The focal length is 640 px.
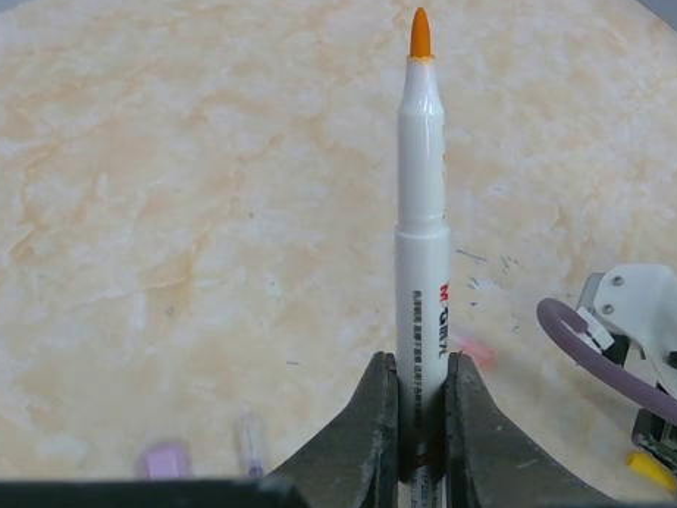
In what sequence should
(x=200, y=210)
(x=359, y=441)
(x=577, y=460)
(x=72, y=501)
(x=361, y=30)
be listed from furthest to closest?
(x=361, y=30), (x=200, y=210), (x=577, y=460), (x=359, y=441), (x=72, y=501)

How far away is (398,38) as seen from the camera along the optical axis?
55.4 centimetres

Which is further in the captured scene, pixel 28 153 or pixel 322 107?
pixel 322 107

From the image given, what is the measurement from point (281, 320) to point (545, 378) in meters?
0.183

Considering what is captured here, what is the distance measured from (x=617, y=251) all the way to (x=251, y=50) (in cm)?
33.0

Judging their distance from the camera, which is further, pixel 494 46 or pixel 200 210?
pixel 494 46

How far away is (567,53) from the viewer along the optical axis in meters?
0.577

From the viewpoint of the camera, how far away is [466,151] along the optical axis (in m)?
0.505

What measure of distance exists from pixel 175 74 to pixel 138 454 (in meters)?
0.282

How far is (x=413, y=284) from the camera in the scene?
112 mm

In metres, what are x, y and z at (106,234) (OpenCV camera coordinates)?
(-0.147, -0.012, 0.434)

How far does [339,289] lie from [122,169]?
0.170 metres

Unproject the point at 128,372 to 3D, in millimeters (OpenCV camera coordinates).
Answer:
(-123, 71, 392)

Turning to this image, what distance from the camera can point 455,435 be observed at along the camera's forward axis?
101 mm

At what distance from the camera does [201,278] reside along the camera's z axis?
0.426 meters

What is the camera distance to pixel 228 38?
529mm

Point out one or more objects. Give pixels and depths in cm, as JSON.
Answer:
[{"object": "white pen", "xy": [422, 231], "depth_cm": 10.9}]

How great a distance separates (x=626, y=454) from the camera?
1.309 feet
